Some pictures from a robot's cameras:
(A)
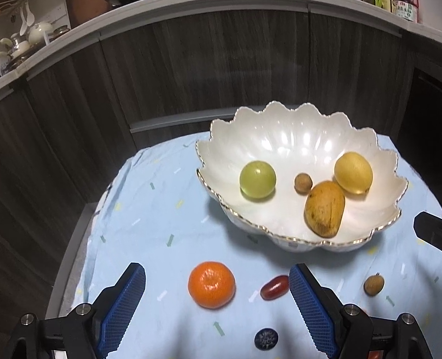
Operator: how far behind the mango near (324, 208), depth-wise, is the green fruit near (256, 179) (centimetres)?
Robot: 4.0 centimeters
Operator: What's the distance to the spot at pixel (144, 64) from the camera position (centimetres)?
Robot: 54.3 centimeters
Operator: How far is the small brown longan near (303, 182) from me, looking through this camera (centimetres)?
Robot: 27.2 centimeters
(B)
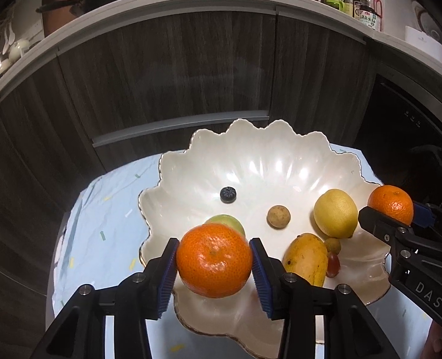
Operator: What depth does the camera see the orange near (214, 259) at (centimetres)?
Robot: 8.7 centimeters
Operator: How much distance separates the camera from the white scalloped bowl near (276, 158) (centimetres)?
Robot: 27.0 centimeters
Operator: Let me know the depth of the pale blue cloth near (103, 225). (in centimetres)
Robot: 21.7 centimeters
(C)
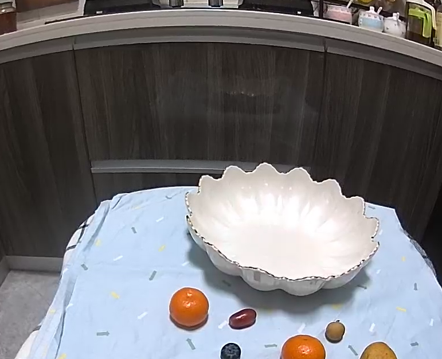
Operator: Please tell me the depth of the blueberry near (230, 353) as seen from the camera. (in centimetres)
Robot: 33.2 centimeters
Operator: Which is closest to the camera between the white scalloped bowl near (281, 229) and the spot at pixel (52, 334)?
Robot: the spot at pixel (52, 334)
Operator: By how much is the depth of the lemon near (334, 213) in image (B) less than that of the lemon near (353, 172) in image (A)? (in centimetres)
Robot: 7.3 centimeters
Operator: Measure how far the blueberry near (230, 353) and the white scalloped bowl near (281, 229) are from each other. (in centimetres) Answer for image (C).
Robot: 26.6 centimeters
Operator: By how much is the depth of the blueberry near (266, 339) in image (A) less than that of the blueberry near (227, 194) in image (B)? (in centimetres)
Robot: 8.7 centimeters
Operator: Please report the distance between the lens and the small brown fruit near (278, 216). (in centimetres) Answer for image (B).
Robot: 20.2 centimeters
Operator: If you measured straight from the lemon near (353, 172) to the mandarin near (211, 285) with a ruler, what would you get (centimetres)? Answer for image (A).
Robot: 22.4 centimeters
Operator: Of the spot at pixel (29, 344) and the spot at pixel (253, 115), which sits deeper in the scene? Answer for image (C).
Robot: the spot at pixel (253, 115)
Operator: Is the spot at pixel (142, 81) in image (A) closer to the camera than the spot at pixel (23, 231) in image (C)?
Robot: yes
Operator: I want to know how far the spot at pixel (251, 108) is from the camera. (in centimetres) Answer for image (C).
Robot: 84.9 centimeters
